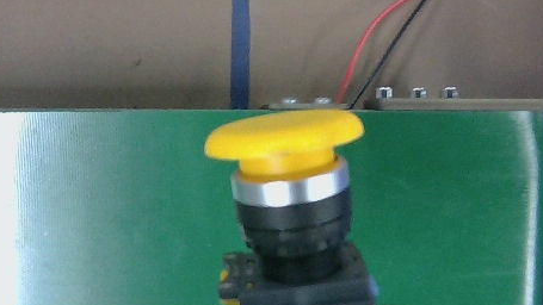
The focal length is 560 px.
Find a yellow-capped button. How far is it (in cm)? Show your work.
Pixel: (284, 144)
Endpoints: (207, 154), (359, 137)
Size in the image = √((359 - 207)² + (154 - 137)²) = 153 px
Physical size ≈ 4.1 cm
Depth = focal length · physical size / size in the image = 560 · 4.1 / 153 = 15.0 cm
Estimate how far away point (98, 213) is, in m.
0.253
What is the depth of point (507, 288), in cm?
26.2
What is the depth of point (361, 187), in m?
0.257
